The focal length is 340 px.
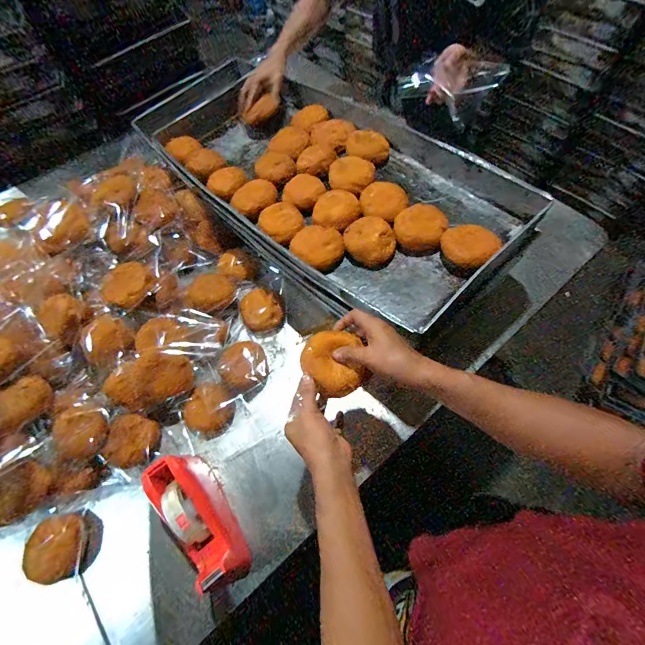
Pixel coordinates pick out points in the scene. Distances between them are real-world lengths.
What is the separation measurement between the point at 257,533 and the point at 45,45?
1417mm

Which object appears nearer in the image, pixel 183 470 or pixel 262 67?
pixel 183 470

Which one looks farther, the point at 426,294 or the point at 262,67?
the point at 262,67

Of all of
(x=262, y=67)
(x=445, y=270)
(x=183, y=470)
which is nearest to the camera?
(x=183, y=470)

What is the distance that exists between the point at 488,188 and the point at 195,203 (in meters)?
0.61

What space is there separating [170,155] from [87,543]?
0.78 m

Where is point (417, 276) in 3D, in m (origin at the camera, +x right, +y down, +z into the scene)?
(0.169, -0.082, 0.608)

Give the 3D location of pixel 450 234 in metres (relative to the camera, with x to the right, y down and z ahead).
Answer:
(0.225, -0.154, 0.599)

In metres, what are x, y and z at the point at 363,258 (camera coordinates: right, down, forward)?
(0.074, -0.114, 0.613)

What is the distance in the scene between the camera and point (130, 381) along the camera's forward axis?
0.61m

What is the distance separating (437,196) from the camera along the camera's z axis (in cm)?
69.1

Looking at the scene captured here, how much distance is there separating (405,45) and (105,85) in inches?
38.33

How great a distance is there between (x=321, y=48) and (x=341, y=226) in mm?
673

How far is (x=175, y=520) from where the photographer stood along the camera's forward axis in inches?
18.84

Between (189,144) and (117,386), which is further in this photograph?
(189,144)

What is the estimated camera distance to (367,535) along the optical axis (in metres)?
0.38

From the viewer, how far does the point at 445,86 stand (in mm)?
673

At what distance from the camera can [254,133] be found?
0.89 meters

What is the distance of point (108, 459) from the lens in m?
0.60

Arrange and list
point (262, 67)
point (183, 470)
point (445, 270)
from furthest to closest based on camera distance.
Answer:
point (262, 67) → point (445, 270) → point (183, 470)

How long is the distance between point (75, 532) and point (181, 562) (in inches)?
7.40

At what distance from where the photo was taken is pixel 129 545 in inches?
22.69

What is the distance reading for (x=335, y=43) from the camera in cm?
96.4
